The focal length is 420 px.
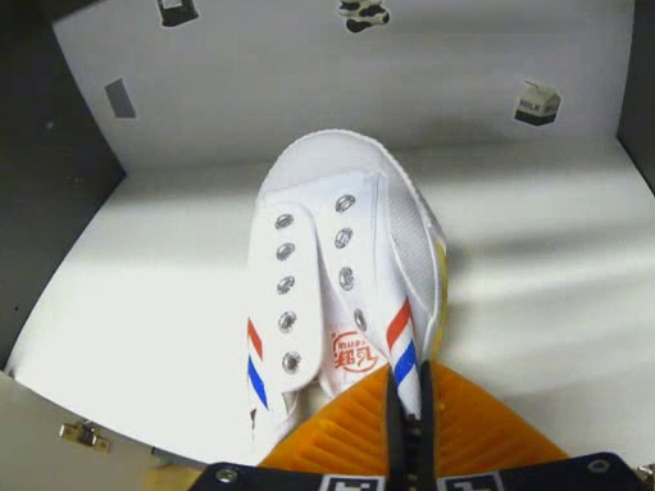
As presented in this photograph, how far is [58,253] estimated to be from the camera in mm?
330

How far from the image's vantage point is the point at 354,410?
0.379 ft

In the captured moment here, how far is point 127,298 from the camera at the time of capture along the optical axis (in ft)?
0.980

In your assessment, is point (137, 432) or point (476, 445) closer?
point (476, 445)

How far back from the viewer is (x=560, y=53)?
0.747 feet

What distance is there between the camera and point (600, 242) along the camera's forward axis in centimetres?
21.6

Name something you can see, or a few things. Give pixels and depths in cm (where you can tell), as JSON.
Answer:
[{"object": "white shelf", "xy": [555, 308], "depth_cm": 20.1}, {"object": "back panel", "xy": [376, 39], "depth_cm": 25.2}, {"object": "white shoe", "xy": [340, 269]}]

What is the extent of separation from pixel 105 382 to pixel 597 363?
0.306 m

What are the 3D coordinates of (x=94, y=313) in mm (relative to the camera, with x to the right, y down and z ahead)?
(-194, 71, 296)

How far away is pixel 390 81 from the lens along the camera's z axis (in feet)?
0.918

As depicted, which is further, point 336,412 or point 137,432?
point 137,432

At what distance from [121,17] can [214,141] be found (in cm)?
15.9

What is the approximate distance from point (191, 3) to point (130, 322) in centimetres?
27.2

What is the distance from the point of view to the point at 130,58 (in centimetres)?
29.4

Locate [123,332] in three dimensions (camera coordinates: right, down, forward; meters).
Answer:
(-0.154, 0.079, 0.275)

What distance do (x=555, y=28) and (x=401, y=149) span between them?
0.560ft

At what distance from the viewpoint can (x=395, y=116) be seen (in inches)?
12.08
